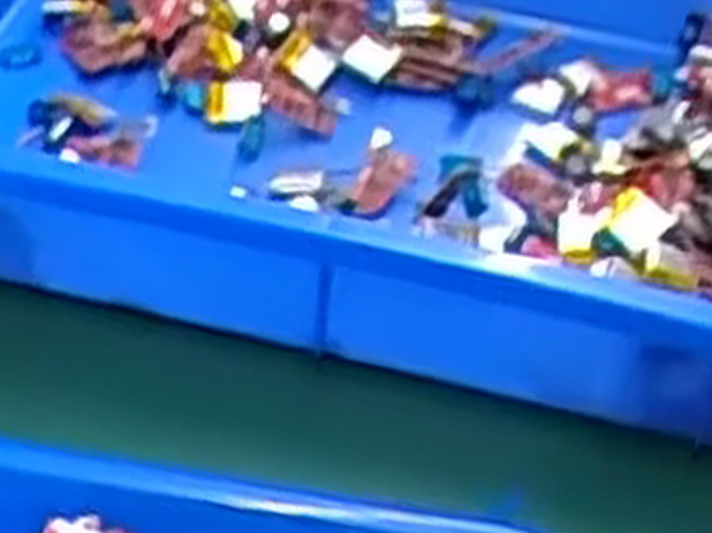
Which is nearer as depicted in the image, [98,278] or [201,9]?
[98,278]

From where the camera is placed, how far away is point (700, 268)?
0.546 metres

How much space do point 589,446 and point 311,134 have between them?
0.543 feet

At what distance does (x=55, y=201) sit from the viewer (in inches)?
19.66

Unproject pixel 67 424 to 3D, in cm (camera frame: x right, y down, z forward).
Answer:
(-9.5, 5.2, 53.2)

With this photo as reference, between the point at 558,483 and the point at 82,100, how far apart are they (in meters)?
0.231

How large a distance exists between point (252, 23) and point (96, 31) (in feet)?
0.209

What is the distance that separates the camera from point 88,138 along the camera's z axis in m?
0.581

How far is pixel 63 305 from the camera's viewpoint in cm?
53.8

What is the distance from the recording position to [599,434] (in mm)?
516

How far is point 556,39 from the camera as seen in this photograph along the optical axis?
65.3 cm

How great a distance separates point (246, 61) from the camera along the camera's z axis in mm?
618

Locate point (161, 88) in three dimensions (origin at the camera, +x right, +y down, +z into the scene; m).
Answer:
(-0.074, -0.068, 0.619)

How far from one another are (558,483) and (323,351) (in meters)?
0.086

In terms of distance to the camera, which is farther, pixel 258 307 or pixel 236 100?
pixel 236 100

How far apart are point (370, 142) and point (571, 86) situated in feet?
0.305

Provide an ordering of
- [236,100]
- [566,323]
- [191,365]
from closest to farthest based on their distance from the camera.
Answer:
[566,323], [191,365], [236,100]

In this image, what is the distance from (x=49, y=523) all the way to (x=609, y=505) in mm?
176

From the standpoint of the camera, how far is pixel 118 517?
1.482ft

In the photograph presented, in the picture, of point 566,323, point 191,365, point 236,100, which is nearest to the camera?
point 566,323

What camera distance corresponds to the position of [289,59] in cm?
62.1

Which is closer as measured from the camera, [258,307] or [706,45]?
[258,307]

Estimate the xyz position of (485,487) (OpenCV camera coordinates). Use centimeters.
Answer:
(4.1, 7.1, 51.6)
